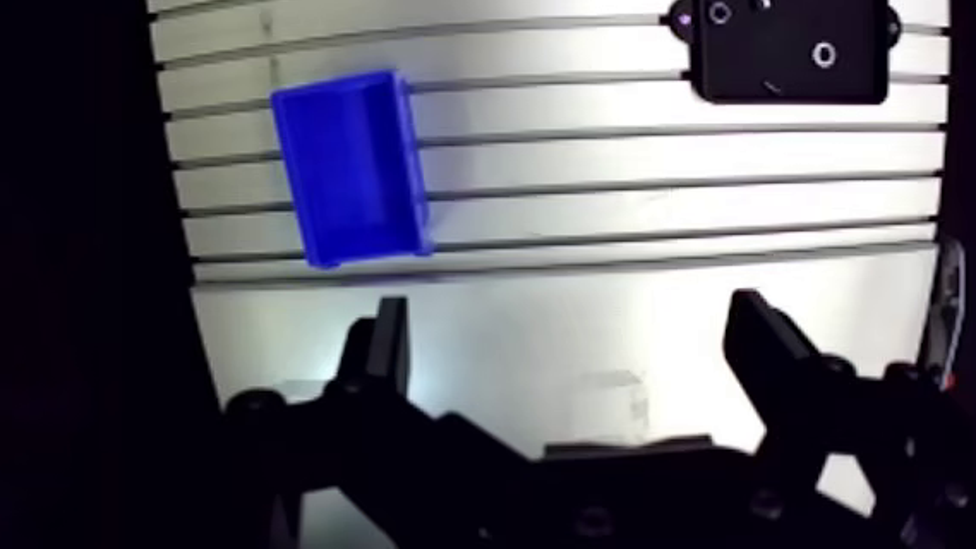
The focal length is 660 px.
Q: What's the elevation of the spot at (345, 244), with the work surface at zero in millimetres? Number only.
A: 27
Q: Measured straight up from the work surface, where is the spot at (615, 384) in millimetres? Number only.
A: 0
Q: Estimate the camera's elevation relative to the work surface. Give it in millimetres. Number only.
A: 579
